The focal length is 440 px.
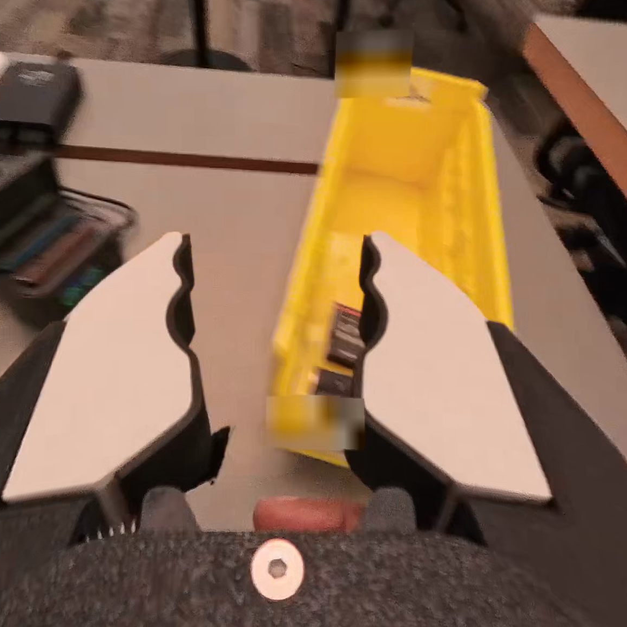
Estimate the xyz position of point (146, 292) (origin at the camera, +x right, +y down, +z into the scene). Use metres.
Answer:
(-0.039, -0.005, 0.097)

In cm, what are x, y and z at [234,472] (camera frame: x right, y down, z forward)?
(-4.8, 9.0, 26.1)

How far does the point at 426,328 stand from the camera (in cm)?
9.3

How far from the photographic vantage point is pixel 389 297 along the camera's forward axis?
101 millimetres

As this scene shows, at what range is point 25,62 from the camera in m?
0.431

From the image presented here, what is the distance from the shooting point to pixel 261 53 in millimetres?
1771

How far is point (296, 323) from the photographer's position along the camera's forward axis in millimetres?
209

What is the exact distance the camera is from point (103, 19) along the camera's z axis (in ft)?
5.696

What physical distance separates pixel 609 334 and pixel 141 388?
1.264 ft

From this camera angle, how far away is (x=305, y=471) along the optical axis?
0.270 metres

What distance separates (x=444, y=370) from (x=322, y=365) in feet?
0.682

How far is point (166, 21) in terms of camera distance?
5.935 feet

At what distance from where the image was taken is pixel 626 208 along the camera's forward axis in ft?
1.280

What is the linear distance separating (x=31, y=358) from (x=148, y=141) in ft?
1.242

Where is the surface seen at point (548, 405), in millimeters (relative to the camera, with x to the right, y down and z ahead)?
(39, 15, 80)
